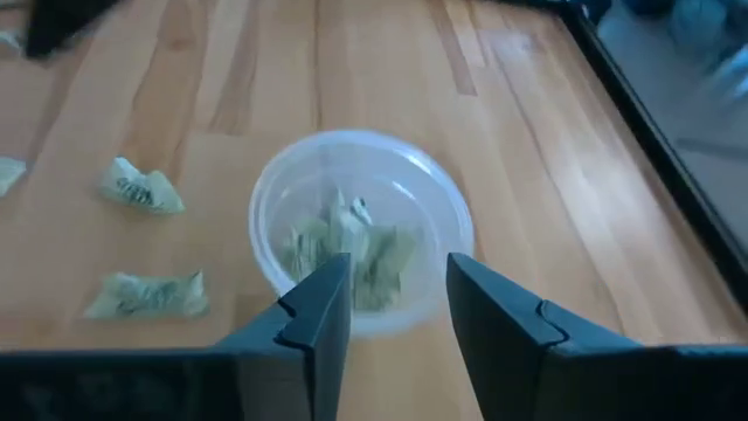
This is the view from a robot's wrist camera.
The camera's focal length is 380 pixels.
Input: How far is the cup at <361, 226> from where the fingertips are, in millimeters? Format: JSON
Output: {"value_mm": 113}
